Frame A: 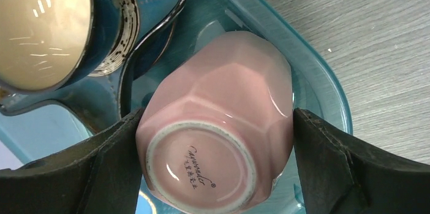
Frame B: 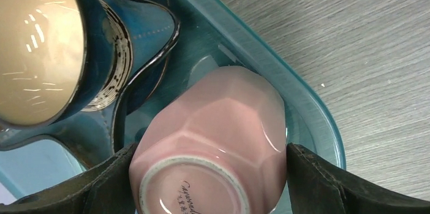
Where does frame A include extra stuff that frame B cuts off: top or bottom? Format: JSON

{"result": "bottom"}

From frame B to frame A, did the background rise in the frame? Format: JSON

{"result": "yes"}

